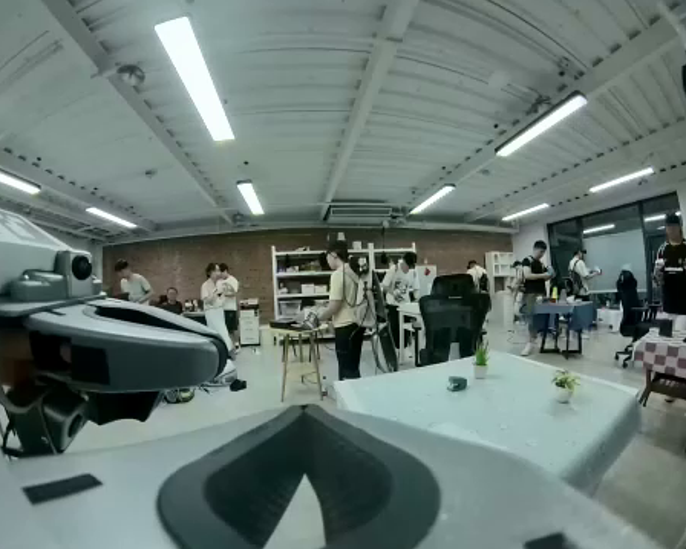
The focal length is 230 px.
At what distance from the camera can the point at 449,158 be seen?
3.279m

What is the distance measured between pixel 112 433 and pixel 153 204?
161.27 inches

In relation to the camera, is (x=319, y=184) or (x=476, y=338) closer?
(x=476, y=338)

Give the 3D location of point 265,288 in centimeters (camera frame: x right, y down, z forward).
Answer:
(-166.9, 28.8, 477.5)

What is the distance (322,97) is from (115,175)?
312.0cm

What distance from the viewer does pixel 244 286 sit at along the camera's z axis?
4686 millimetres

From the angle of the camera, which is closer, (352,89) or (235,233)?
(352,89)

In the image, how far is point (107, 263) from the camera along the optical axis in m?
3.975

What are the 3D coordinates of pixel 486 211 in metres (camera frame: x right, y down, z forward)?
(3.367, -1.481, 5.090)

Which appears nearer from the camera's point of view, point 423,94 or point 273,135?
point 423,94

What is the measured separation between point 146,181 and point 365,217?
13.863ft

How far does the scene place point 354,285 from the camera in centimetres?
185.2

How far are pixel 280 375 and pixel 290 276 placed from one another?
92.24 inches

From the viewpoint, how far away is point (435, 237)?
5.396 m

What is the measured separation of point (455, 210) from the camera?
5.380 m

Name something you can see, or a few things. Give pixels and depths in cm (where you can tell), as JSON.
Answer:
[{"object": "table", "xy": [506, 418]}, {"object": "stapler", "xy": [460, 384], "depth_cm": 64.9}]

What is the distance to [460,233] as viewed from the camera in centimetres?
549.1

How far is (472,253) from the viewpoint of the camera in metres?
5.483
